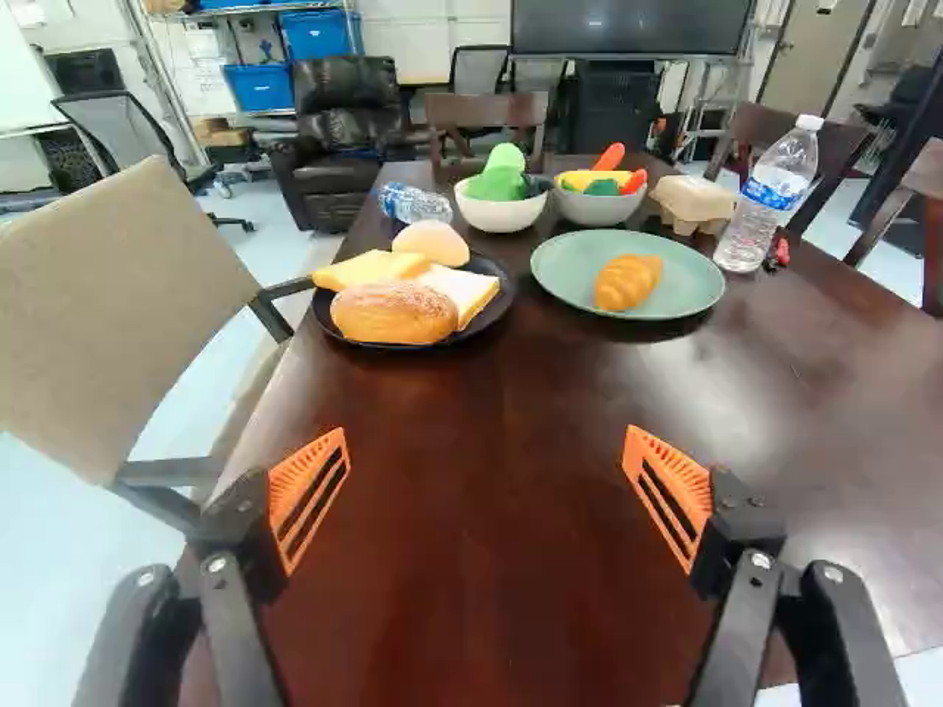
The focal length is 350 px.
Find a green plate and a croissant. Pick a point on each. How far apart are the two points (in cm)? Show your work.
Green plate: pixel (560, 268), depth ≈ 50.6 cm
Croissant: pixel (629, 282), depth ≈ 42.0 cm
Gap in the image plane ≈ 7.5 cm
Depth gap = 50.6 − 42.0 = 8.6 cm
Straight-line distance = √(gap in the image plane² + depth gap²) = √(7.5² + 8.6²) = 11.4 cm
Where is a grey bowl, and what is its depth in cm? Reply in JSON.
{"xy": [597, 206], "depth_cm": 59.2}
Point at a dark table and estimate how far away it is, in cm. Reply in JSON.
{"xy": [486, 620], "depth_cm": 19.9}
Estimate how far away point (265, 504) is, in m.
0.112
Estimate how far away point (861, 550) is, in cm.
22.3
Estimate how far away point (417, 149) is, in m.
2.584
